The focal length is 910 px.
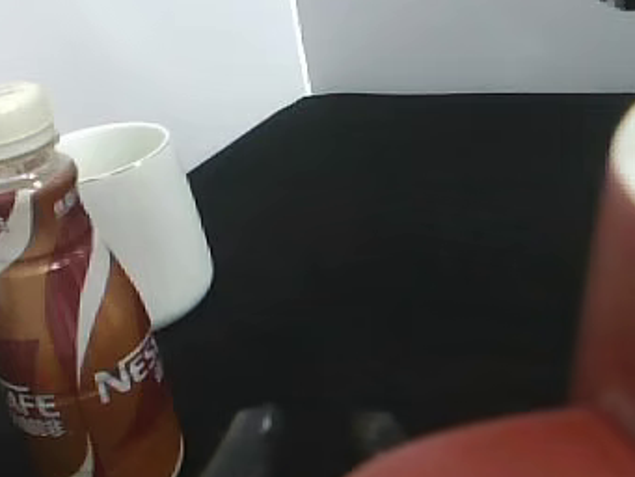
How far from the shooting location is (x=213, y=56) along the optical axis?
68.3 cm

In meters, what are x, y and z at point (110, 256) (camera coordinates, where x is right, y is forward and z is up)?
(-0.075, 0.328, -0.006)

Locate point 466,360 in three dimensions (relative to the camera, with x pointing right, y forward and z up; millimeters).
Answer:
(64, 394, -52)

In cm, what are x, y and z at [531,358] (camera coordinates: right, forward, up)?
(9.0, 38.8, -5.0)

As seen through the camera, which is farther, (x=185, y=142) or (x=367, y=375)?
(x=185, y=142)

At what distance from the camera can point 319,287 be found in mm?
473

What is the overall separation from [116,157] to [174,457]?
20.8 cm

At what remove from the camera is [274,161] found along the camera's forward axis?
64.9cm

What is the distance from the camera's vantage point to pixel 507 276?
453 mm

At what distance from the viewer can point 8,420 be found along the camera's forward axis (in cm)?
40.8

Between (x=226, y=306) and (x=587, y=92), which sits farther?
(x=587, y=92)

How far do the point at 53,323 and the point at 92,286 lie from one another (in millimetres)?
18

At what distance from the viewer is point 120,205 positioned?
0.435m

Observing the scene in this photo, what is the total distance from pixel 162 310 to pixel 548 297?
18.7 centimetres

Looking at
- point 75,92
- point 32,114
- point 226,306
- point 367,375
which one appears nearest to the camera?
point 32,114

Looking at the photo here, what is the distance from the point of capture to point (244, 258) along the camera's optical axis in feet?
1.699

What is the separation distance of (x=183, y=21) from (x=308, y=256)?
0.235 metres

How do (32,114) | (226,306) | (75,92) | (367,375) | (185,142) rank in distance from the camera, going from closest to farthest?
(32,114) < (367,375) < (226,306) < (75,92) < (185,142)

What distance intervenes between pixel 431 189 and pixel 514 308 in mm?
155

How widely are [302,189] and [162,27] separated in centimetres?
15.3

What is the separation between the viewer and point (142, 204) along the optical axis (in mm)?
442

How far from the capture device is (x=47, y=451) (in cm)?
32.5

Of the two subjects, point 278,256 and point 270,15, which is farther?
point 270,15
